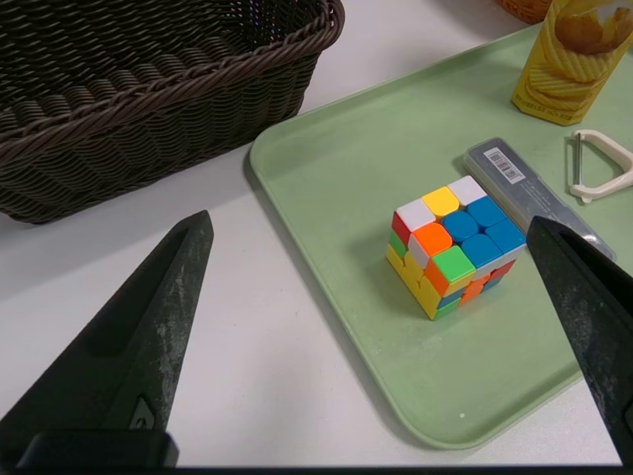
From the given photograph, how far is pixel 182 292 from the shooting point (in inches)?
3.95

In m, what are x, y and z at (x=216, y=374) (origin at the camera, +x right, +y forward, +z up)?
(-0.060, 0.259, -0.083)

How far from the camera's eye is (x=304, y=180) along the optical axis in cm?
33.0

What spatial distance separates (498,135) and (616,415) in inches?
11.98

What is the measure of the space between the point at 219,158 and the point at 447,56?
0.240 m

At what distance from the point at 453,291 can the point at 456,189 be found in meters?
0.062

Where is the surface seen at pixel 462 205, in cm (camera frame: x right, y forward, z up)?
(8.5, 24.5, 1.9)

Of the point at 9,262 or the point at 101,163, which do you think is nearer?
the point at 101,163

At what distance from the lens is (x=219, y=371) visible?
260 millimetres

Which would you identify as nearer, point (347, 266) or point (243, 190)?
point (347, 266)

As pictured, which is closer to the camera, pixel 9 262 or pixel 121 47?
pixel 9 262

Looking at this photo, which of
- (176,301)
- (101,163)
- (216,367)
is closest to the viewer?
(176,301)

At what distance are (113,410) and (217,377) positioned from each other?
203 mm

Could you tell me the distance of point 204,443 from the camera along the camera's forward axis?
0.783 ft

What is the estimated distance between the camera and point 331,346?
0.865 feet

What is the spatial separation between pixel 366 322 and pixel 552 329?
116 mm

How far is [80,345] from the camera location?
0.076 m

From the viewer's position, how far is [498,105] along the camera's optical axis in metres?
0.362

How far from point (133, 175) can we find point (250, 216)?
0.091 meters

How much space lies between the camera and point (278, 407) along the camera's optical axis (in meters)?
0.247

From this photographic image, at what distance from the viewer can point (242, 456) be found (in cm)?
23.4

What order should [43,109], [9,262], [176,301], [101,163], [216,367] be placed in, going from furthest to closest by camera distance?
[43,109] > [9,262] > [101,163] > [216,367] > [176,301]

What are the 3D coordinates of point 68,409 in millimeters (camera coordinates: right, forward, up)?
(-37, 65, -26)
